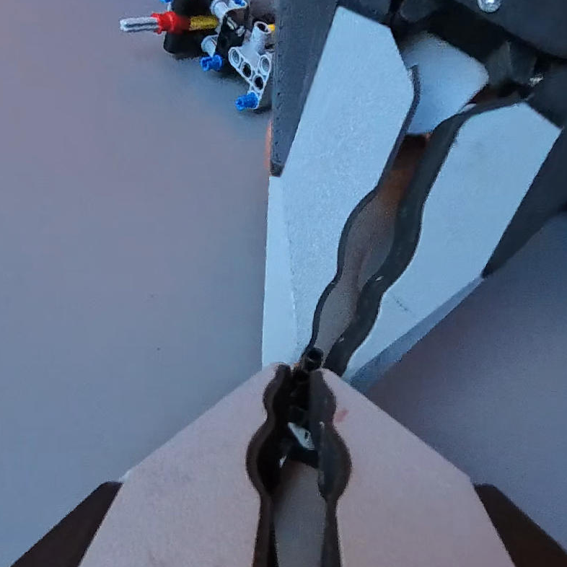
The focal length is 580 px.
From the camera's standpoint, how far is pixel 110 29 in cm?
29.3

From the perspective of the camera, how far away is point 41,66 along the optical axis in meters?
0.261

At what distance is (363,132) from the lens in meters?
0.158

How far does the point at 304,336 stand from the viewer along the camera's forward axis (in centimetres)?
15.8

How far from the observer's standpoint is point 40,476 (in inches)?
5.97

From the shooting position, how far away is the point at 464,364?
23.1cm

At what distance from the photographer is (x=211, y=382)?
18.8cm
